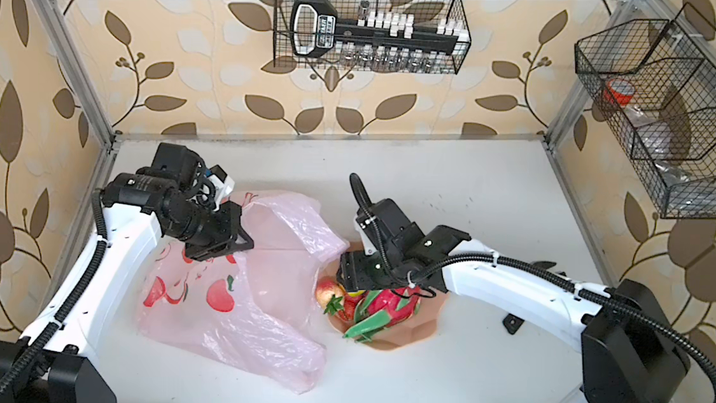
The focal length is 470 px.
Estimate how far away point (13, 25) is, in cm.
89.0
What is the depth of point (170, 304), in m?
0.82
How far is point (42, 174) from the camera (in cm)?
98.5
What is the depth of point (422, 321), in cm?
87.9
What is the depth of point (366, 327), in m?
0.83
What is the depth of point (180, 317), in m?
0.83
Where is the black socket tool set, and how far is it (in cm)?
(373, 37), 85.7 cm
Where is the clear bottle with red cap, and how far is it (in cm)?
(660, 138), 80.2 cm
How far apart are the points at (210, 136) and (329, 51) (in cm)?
48.4
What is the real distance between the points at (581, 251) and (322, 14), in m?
0.75
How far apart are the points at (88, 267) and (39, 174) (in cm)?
60.3
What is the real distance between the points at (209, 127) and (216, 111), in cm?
5.9
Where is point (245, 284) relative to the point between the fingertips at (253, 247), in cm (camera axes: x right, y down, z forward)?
-0.7, 5.0, -4.9
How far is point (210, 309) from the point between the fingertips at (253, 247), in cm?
11.9
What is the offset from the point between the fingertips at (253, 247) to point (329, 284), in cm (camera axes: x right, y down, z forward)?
13.1, 7.6, 6.4
